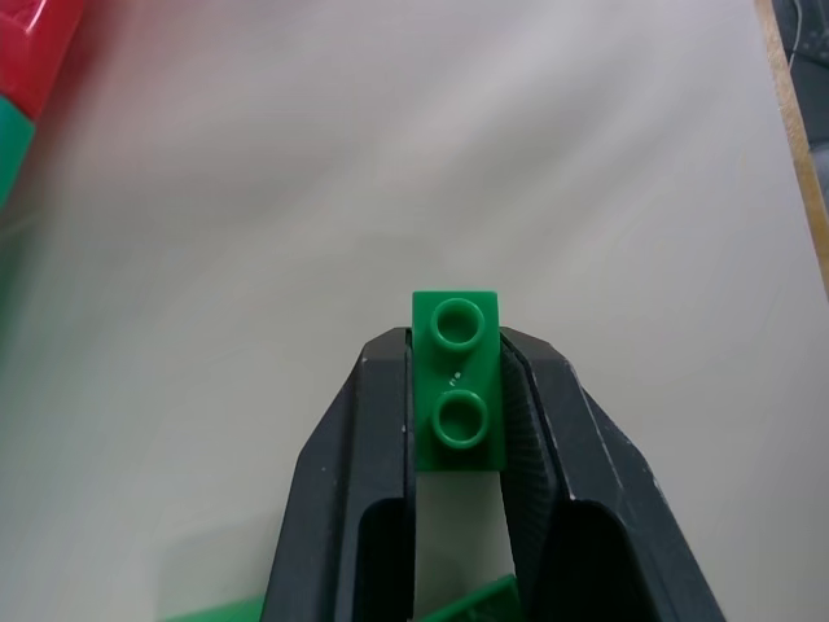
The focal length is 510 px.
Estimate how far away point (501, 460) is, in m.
0.083
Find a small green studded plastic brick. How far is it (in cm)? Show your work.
Position in the image: (456, 331)
Endpoints: (454, 292), (460, 469)
Size in pixels = sqrt((460 - 454)**2 + (469 - 292)**2) = 177 px
Real size ~ 3.1 cm
Depth = focal length * real size / size in pixels = 510 * 3.1 / 177 = 8.9 cm
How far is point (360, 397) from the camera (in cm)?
7.0
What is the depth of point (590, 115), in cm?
12.6
